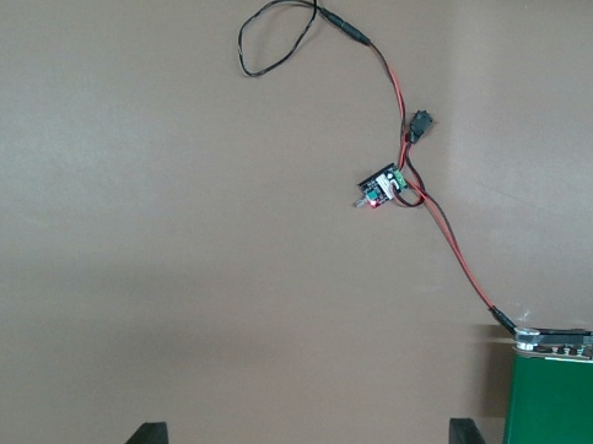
Input: If the gripper were to line up with the small circuit board at (379, 188), would it shift left or right?
Output: right
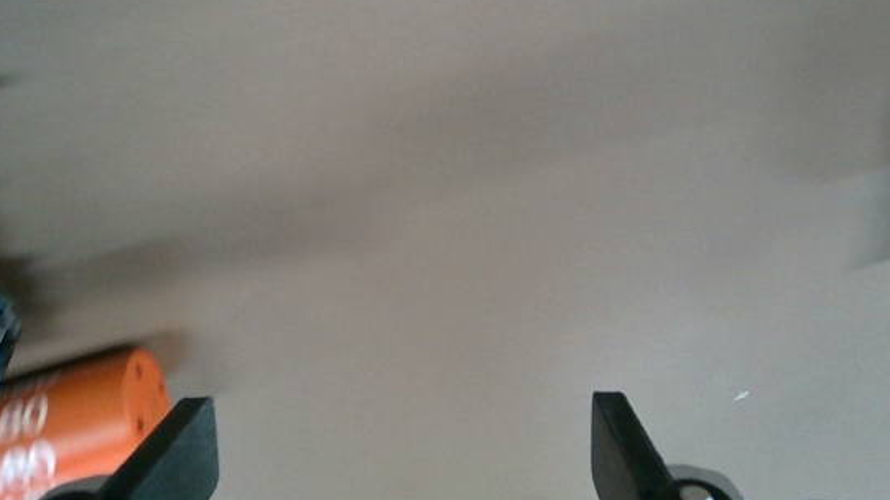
Input: If the gripper were to line up with the orange cylinder at (60, 425), would it shift left or right?
Output: left
